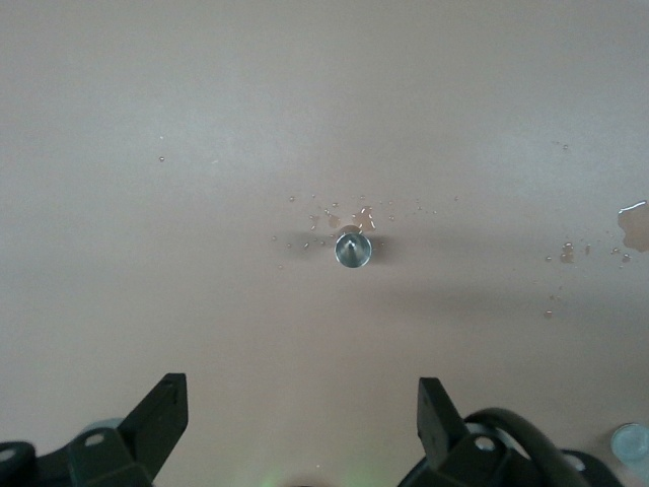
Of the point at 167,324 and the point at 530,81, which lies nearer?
the point at 530,81

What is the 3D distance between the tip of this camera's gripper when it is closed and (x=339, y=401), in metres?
0.553

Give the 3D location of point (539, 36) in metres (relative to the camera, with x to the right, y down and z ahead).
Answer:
(0.312, -0.311, 0.573)

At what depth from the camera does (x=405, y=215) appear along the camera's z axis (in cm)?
62.2

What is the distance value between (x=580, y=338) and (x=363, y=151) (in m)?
0.473

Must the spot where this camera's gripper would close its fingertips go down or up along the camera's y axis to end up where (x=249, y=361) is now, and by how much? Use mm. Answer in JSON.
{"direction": "down", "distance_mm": 132}

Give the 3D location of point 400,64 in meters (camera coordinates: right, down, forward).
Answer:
(0.108, -0.274, 0.585)

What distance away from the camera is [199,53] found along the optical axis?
591 mm

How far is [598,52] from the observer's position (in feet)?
1.882

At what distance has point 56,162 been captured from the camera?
62.6 centimetres

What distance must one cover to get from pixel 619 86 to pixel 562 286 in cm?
31.2

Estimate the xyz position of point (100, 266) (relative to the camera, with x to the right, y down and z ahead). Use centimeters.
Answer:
(-37.9, 3.1, 65.2)

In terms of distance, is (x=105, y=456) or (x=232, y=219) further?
(x=232, y=219)

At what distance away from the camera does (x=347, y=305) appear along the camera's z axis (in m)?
0.649

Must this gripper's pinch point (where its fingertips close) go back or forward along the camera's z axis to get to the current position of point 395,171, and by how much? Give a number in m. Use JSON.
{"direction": "forward", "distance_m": 0.447}

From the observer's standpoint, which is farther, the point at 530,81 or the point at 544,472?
the point at 530,81

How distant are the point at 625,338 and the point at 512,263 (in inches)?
9.12

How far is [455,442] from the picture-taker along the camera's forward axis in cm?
11.2

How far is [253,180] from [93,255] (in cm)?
29.8

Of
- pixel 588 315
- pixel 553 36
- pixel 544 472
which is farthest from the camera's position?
pixel 588 315

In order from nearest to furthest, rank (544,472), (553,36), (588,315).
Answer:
1. (544,472)
2. (553,36)
3. (588,315)

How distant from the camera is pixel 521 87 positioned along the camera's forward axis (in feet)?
1.919

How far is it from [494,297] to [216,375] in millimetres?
487

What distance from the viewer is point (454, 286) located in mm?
638

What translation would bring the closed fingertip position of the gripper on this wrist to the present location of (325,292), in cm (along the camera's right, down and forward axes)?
(0.6, 1.1, 48.2)

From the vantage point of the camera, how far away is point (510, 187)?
1.999 ft
